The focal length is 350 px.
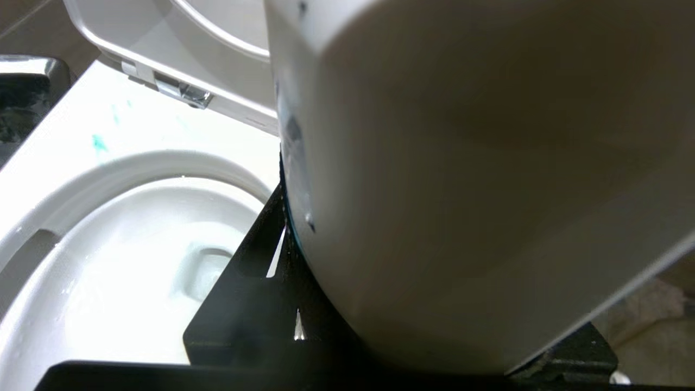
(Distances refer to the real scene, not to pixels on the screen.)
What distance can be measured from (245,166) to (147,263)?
20.9 cm

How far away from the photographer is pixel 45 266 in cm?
37.1

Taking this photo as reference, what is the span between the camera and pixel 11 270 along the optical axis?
337 mm

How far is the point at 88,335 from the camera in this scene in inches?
15.99

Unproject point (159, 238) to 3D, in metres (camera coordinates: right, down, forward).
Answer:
(-0.259, 0.059, 0.476)

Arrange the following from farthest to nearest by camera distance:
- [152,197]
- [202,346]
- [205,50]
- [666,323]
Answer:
[666,323], [152,197], [205,50], [202,346]

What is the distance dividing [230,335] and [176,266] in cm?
49.4

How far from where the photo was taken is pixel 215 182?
453 mm

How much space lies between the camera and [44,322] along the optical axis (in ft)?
1.221

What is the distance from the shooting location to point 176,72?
381 mm

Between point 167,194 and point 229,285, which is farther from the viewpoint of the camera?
point 167,194

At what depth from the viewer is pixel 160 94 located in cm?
41.6

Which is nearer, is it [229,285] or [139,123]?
[229,285]

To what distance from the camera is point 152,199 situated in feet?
1.461

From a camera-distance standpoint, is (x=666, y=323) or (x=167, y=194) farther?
(x=666, y=323)

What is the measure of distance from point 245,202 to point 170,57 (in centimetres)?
18.7

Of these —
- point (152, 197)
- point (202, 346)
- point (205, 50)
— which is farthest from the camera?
point (152, 197)

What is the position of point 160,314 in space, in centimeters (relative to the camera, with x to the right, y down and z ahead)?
(-25.4, 16.1, 46.6)

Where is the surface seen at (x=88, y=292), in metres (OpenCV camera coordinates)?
(-0.313, 0.117, 0.414)

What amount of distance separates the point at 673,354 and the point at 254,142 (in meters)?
1.080

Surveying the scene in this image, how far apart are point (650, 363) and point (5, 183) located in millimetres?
1219

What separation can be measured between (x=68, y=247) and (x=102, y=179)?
0.293 feet

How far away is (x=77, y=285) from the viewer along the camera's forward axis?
405mm
